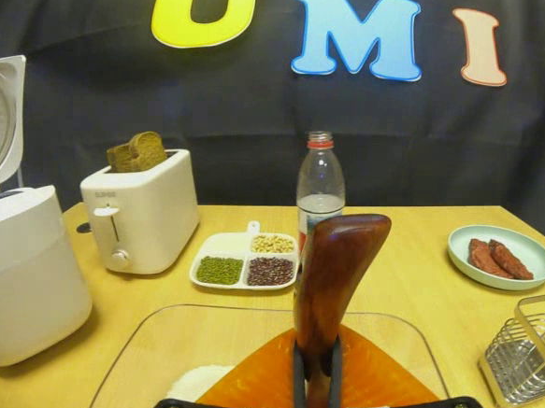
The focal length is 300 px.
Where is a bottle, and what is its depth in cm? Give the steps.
Position in the image: (322, 180)
Edge pixels: (296, 192), (344, 192)
Size in pixels = 344 - 296 = 48 px
True size ≈ 6.1 cm
Depth = focal length · true size / size in pixels = 300 · 6.1 / 48 = 38.1 cm
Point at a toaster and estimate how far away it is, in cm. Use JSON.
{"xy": [144, 215], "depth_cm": 37.6}
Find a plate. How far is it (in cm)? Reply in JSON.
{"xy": [522, 246], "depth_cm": 48.1}
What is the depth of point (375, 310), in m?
0.37
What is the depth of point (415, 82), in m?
0.74
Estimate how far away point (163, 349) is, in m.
0.28
